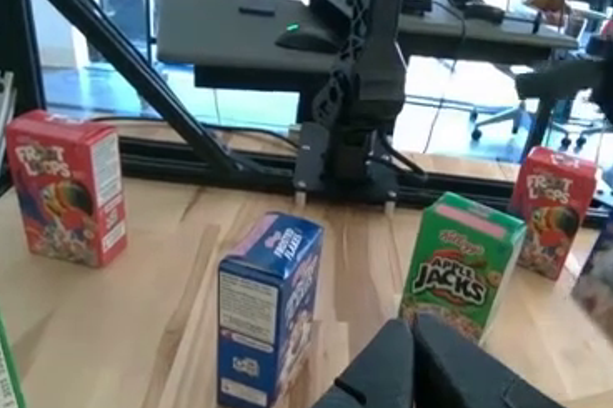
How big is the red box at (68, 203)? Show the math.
True size ≈ 12.8 cm
Edges: (59, 115), (74, 262)
Size in the image = √((74 - 59)² + (262 - 115)²) = 148 px
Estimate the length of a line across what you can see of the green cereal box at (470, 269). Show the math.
True size ≈ 7.2 cm
Edges: (414, 251), (504, 281)
Size in the image = √((504 - 414)² + (281 - 251)²) = 95 px
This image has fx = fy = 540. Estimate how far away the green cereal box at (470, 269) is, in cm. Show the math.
Depth = focal length × true size / size in the image = 540 × 7.2 / 95 = 40.9 cm
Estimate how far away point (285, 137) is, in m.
0.762
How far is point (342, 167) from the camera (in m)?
0.635
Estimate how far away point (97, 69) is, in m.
3.411
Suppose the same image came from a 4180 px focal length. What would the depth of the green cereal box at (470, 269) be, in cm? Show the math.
Depth = focal length × true size / size in the image = 4180 × 7.2 / 95 = 316.8 cm
